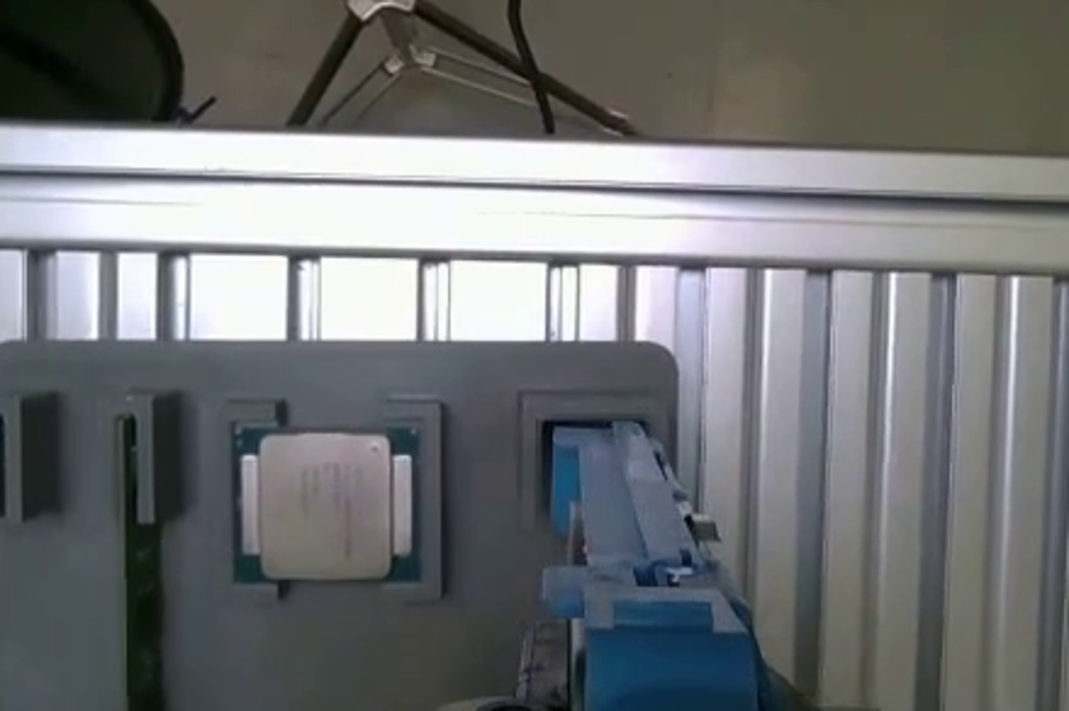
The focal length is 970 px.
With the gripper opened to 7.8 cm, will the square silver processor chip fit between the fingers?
yes
